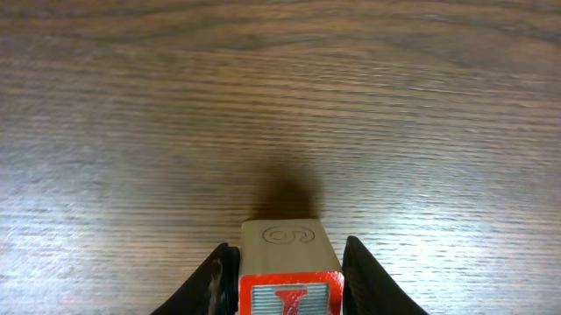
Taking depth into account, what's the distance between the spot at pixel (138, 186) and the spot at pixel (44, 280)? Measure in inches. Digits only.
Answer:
2.1
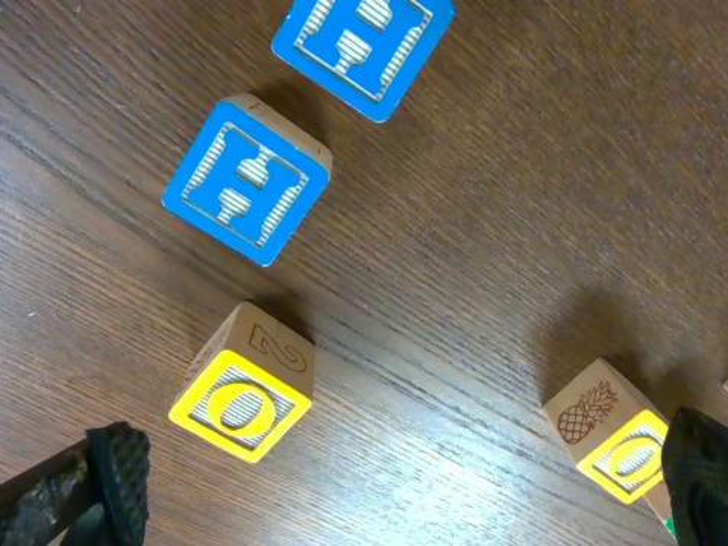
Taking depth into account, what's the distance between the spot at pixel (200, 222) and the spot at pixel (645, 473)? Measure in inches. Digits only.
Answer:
6.3
